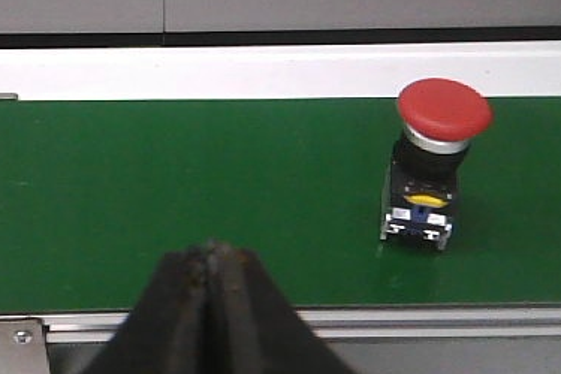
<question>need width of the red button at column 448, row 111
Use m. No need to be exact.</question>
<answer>0.04 m</answer>
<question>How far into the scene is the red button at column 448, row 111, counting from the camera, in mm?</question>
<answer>326 mm</answer>
